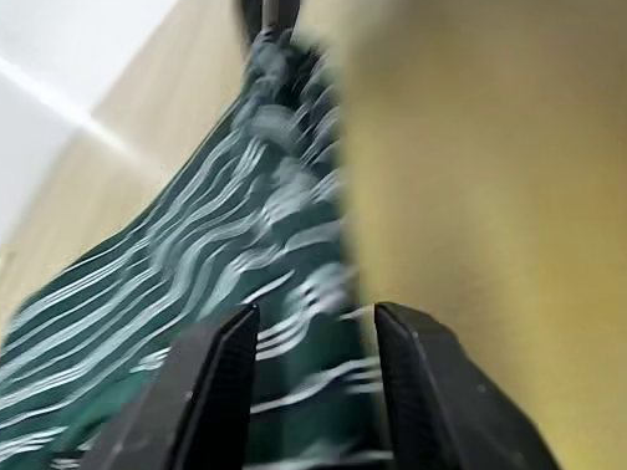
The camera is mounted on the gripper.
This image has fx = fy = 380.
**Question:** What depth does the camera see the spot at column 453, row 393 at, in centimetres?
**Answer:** 6.0 centimetres

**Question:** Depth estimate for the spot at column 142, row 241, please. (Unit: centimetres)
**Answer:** 28.0 centimetres

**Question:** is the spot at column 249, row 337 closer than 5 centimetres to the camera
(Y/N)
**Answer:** N

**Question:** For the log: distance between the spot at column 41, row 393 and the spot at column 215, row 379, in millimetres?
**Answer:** 246 millimetres

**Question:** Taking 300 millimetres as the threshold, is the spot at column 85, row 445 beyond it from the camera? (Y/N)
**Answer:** N

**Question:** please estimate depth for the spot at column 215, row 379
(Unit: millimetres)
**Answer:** 66 millimetres

